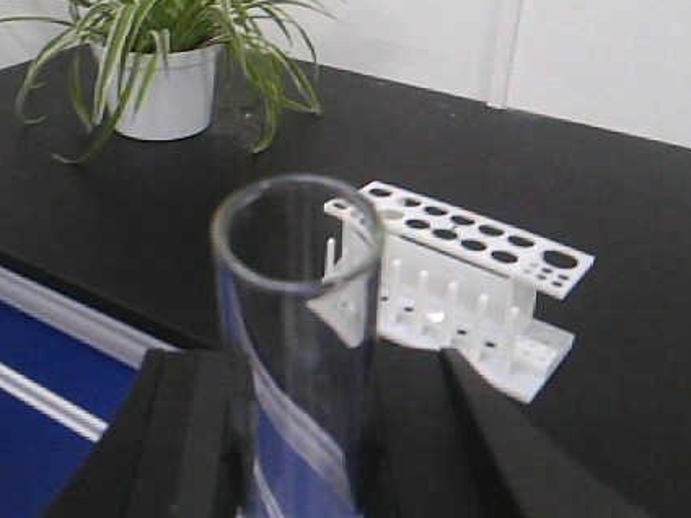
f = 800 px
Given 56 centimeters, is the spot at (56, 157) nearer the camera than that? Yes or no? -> no
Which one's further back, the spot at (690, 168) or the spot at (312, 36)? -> spot at (312, 36)
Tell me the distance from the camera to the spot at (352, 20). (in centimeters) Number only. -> 133.1
